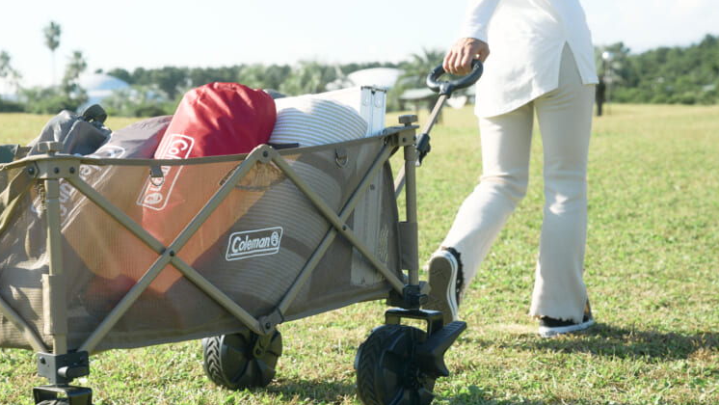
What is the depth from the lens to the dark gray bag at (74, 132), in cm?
329.9
